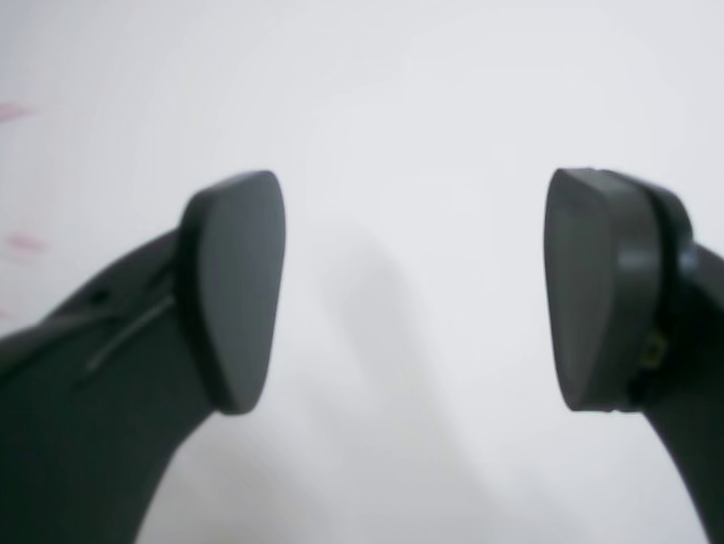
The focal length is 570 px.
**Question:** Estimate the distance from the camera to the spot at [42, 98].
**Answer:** 37.2 centimeters

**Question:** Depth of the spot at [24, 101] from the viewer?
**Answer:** 37.7 centimeters

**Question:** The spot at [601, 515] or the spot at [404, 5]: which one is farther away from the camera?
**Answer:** The spot at [404, 5]

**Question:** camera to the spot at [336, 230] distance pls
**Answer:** 24.4 centimeters

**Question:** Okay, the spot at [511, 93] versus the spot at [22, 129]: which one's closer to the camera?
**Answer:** The spot at [511, 93]

